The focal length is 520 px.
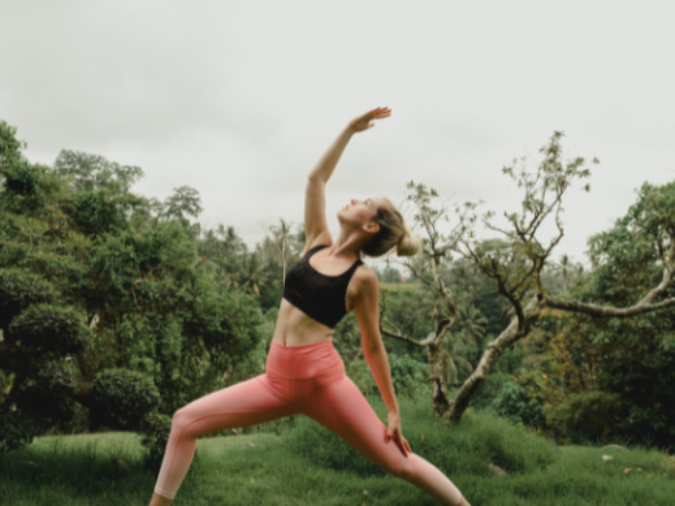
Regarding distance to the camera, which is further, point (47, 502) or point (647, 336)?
point (647, 336)

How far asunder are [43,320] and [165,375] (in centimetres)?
220

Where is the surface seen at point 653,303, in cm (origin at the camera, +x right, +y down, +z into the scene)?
(393, 63, 673)

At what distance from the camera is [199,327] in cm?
610

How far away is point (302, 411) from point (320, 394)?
0.80 feet

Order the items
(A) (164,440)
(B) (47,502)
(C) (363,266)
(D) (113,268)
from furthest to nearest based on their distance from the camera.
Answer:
(D) (113,268) > (A) (164,440) > (B) (47,502) > (C) (363,266)

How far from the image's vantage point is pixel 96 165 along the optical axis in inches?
1427

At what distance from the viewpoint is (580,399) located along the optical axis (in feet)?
36.3

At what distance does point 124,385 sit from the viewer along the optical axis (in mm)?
4494

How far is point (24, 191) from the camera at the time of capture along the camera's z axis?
23.2 feet

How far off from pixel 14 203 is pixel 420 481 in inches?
259

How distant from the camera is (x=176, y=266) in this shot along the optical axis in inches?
246

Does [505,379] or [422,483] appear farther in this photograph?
[505,379]

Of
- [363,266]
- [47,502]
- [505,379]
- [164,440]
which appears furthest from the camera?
[505,379]

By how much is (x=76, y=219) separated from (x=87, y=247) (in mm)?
1086

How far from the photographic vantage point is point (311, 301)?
3.10 m

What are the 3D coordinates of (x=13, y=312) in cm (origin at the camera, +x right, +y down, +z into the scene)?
(-285, 53, 449)

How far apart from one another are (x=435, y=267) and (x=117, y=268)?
3.77 meters

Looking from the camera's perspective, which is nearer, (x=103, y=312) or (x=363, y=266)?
(x=363, y=266)

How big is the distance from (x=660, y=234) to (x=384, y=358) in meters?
7.56

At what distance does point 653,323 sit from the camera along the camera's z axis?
31.9 ft

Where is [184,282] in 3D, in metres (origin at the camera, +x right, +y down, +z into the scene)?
(-1.82, 0.36, 6.13)

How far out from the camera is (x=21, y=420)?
422 cm
